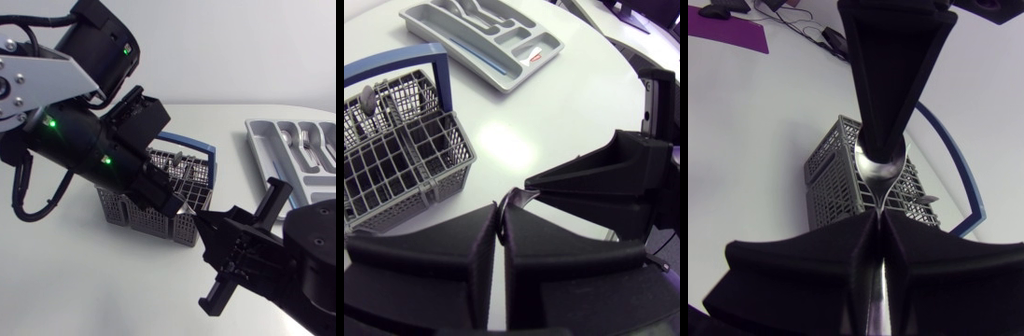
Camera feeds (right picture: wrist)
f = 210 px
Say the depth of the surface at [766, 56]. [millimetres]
516 millimetres.
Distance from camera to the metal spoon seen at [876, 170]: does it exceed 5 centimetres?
Yes.
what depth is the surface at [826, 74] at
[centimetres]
70.0 centimetres.
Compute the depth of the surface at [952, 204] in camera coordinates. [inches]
27.3 inches.
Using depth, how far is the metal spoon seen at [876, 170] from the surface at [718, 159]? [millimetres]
261 millimetres.
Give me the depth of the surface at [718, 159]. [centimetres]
26.4 centimetres.
